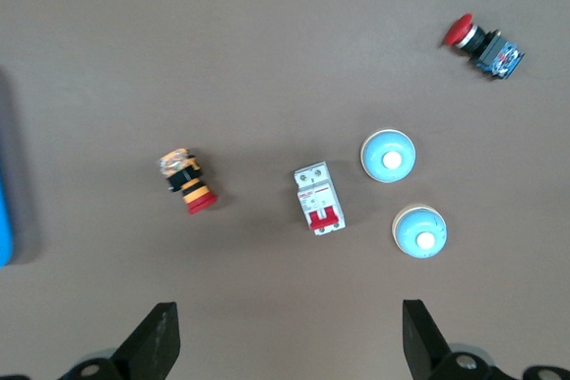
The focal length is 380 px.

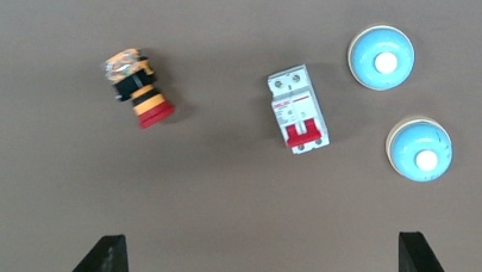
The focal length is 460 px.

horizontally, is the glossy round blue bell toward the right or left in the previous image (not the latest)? Right
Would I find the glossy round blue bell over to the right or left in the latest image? Right
